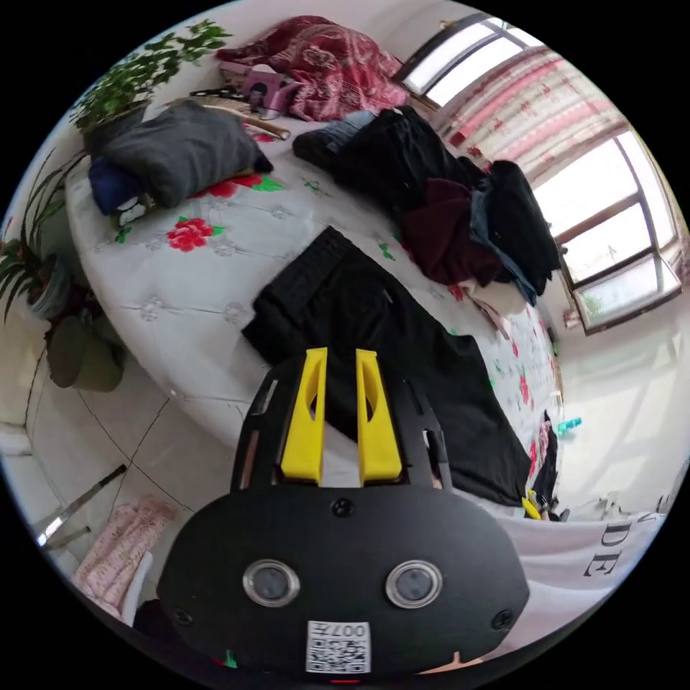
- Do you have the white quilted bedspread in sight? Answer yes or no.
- yes
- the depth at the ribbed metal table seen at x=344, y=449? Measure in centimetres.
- I don't see a ribbed metal table.
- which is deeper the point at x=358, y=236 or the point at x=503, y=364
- the point at x=503, y=364
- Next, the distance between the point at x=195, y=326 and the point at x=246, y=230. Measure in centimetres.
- 17.0 centimeters
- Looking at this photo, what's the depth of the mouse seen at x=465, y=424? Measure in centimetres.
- The camera can't see the mouse from here.
